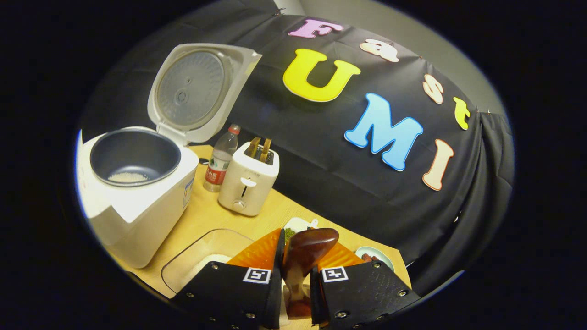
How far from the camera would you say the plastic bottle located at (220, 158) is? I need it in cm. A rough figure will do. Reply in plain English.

Relative to the camera, the plastic bottle located at (220, 158) sits at a depth of 35 centimeters.

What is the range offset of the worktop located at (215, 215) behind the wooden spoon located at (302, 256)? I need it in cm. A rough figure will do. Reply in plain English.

The distance from the camera to the worktop located at (215, 215) exceeds that to the wooden spoon located at (302, 256) by 25 centimeters.

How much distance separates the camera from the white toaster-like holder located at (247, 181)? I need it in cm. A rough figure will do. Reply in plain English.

The white toaster-like holder located at (247, 181) appears at a camera distance of 33 centimeters.

